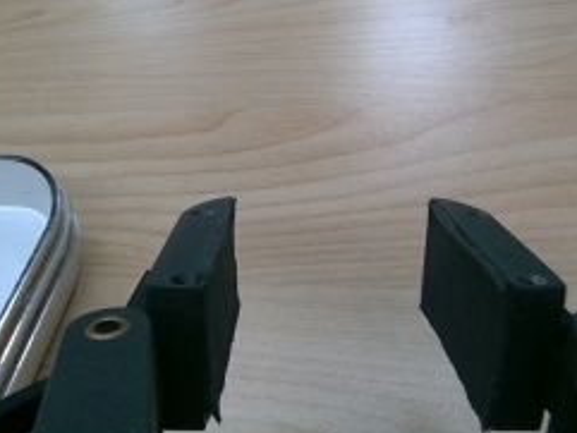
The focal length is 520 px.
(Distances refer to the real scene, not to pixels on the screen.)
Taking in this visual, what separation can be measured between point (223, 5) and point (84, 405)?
0.261 m

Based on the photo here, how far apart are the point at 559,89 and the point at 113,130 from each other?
0.185 meters

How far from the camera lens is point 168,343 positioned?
0.245 ft

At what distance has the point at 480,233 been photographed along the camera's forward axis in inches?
3.39

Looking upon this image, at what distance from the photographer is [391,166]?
0.191 meters

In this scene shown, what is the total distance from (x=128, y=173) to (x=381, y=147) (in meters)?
0.100

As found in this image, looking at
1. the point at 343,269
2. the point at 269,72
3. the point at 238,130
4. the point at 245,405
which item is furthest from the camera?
the point at 269,72

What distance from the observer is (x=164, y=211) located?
19.1cm

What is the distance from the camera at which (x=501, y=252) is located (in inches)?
3.13

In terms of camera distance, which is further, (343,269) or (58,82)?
(58,82)

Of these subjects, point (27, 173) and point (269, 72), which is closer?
point (27, 173)

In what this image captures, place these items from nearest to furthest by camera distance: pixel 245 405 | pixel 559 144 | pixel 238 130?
pixel 245 405 < pixel 559 144 < pixel 238 130

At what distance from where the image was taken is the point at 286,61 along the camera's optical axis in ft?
0.787

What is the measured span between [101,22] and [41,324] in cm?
19.8

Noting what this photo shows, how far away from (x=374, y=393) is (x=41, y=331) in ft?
0.310

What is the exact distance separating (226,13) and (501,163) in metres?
0.167

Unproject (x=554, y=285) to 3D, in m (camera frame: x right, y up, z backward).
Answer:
(0.036, -0.009, -0.070)

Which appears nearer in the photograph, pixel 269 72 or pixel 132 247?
pixel 132 247

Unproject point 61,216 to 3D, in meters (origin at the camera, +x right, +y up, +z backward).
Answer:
(-0.068, 0.000, -0.156)

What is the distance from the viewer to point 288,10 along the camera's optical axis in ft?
0.878

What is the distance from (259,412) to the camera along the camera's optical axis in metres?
0.141

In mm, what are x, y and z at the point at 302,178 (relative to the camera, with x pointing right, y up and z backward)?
(5, 14, -193)

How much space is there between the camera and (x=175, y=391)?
77 millimetres
